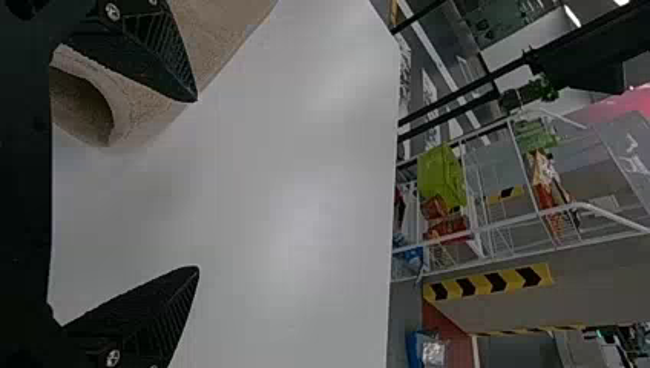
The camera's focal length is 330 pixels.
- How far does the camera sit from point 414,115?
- 2.38 metres
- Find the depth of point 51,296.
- 0.21 metres
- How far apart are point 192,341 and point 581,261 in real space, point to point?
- 2.21 metres
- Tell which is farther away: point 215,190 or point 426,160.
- point 426,160
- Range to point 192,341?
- 0.26 metres
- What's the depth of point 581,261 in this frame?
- 1.84 metres
